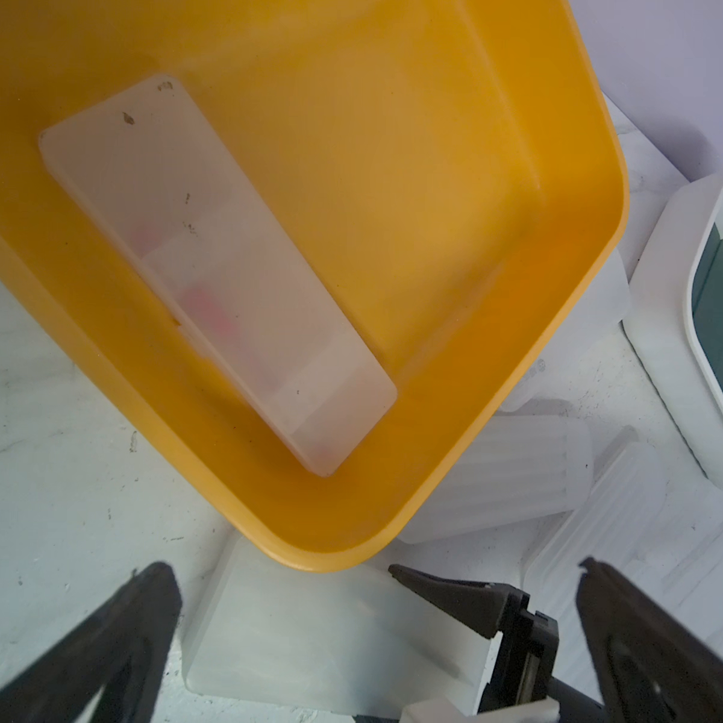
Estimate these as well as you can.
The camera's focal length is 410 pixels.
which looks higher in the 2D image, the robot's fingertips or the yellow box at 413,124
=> the yellow box at 413,124
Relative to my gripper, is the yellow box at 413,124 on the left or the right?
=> right
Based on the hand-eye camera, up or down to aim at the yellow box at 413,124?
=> up
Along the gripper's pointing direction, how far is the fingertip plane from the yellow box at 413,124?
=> 27.3 centimetres
